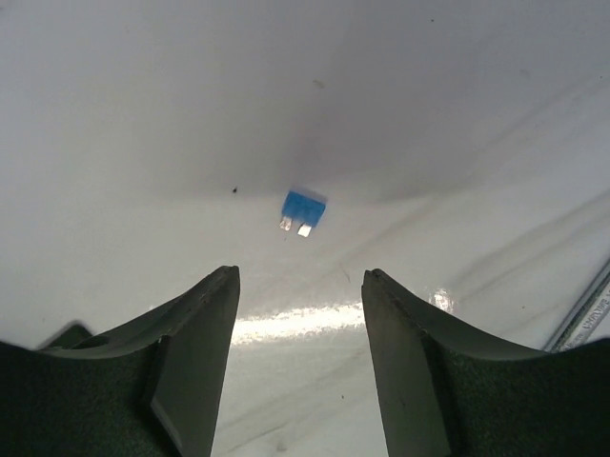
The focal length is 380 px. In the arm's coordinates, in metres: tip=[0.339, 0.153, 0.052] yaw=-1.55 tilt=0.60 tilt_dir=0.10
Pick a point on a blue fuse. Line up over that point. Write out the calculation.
Blue fuse: pixel (303, 209)
Going straight down, the gripper lands at: (301, 243)
Gap right in the image ≈ 0.001 m
Gap up in the image ≈ 0.018 m
Image right, in the arm's axes = (cos(yaw), sin(yaw)) = (cos(-1.55), sin(-1.55)) = (0.021, -1.000)
Image up, in the arm's axes = (-sin(yaw), cos(yaw)) = (1.000, 0.021)
Move = gap right × image right + gap up × image up = 0.001 × (0.021, -1.000) + 0.018 × (1.000, 0.021) = (0.018, -0.001) m
Goal = tip + move = (0.339, 0.153) + (0.018, -0.001) = (0.357, 0.152) m
Distance to move = √(0.018² + (-0.001)²) = 0.018 m
Lined up already (within 0.02 m)? 0.018 < 0.02, so yes
